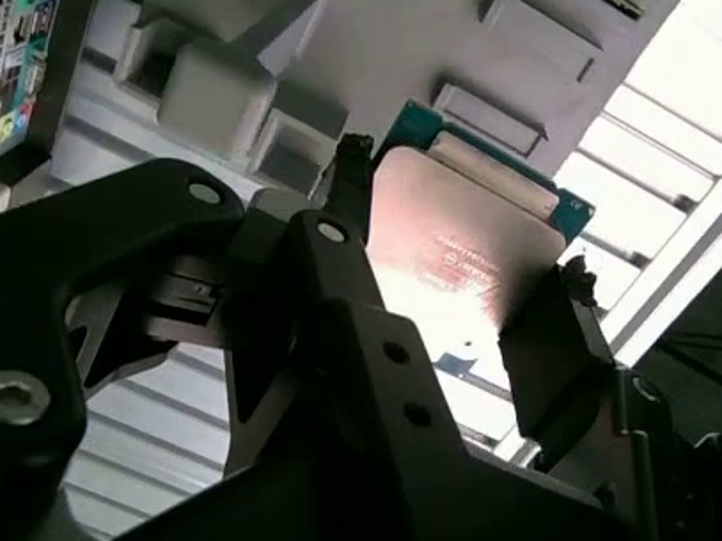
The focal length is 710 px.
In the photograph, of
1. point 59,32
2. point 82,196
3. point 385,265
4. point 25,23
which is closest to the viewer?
point 82,196

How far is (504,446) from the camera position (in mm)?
465

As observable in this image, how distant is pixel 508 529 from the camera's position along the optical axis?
6.8 centimetres

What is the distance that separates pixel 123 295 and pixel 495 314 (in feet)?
0.28

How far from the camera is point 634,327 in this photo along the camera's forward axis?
1.343 feet

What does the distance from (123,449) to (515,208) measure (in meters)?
0.44

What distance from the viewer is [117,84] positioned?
1.065ft

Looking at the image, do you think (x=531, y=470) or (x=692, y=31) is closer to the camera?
(x=531, y=470)

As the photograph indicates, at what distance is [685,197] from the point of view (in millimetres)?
369

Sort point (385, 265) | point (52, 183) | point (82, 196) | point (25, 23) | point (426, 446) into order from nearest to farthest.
point (426, 446), point (82, 196), point (385, 265), point (25, 23), point (52, 183)

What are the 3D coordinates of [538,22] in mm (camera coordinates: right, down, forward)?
(80, -112, 316)

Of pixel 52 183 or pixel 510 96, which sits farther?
pixel 52 183

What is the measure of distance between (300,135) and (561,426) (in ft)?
0.88

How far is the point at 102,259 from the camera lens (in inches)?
3.43

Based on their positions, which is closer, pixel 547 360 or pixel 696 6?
pixel 547 360

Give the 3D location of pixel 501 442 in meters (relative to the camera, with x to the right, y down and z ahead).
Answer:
(0.094, 0.116, 0.465)

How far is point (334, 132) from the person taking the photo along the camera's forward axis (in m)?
0.34

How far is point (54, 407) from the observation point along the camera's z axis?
6.6 cm

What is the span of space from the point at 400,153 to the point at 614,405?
61 millimetres

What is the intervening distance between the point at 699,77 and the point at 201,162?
0.853ft

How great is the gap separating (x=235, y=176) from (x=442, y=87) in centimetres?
12.4

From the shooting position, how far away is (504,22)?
318 mm

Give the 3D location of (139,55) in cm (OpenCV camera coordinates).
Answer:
(-10.0, -9.7, 32.5)
